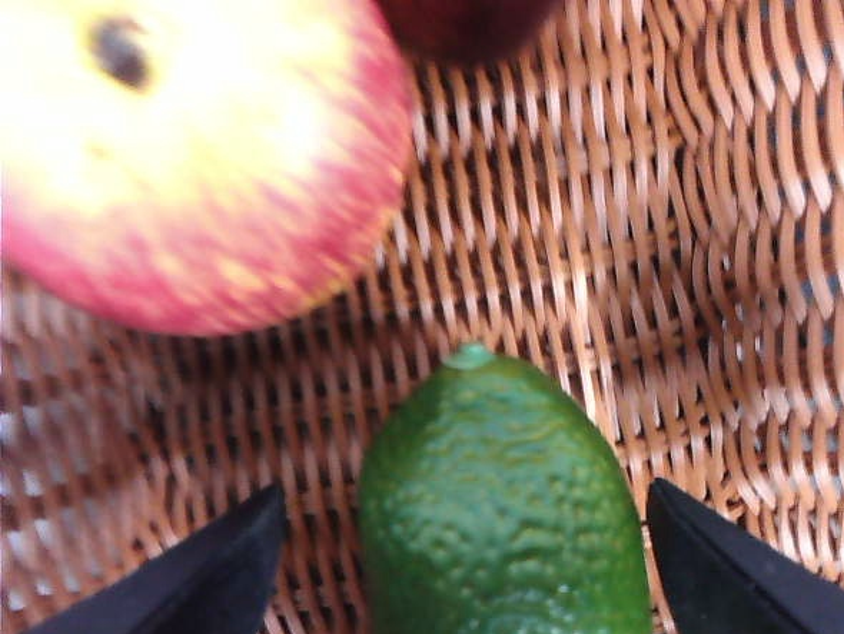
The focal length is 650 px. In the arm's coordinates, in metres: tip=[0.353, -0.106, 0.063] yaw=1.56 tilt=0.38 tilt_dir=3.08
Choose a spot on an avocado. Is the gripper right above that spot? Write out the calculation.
Avocado: pixel (501, 535)
Going straight down, the gripper lands at: (473, 500)
Gap right in the picture: about 0.004 m
Gap up in the picture: about -0.002 m
Picture right, in the arm's axes = (cos(yaw), sin(yaw)) = (cos(1.56), sin(1.56)) = (0.011, 1.000)
Picture up, in the arm's axes = (-sin(yaw), cos(yaw)) = (-1.000, 0.011)
Move = gap right * picture right + gap up * picture up = 0.004 * (0.011, 1.000) + (-0.002) * (-1.000, 0.011) = (0.002, 0.004) m
Goal = tip + move = (0.353, -0.106) + (0.002, 0.004) = (0.355, -0.102) m
Length of the move = sqrt(0.002^2 + 0.004^2) = 0.004 m
Lined up (within 0.02 m)? 0.004 < 0.02, so yes
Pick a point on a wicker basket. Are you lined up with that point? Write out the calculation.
Wicker basket: pixel (714, 288)
Going straight down, the gripper lands at: (473, 500)
Gap right in the picture: about 0.059 m
Gap up in the picture: about 0.043 m
Picture right, in the arm's axes = (cos(yaw), sin(yaw)) = (cos(1.56), sin(1.56)) = (0.011, 1.000)
Picture up, in the arm's axes = (-sin(yaw), cos(yaw)) = (-1.000, 0.011)
Move = gap right * picture right + gap up * picture up = 0.059 * (0.011, 1.000) + 0.043 * (-1.000, 0.011) = (-0.042, 0.059) m
Goal = tip + move = (0.353, -0.106) + (-0.042, 0.059) = (0.311, -0.047) m
Length of the move = sqrt((-0.042)^2 + 0.059^2) = 0.072 m
Lined up (within 0.02 m)? 0.072 >= 0.02, so no
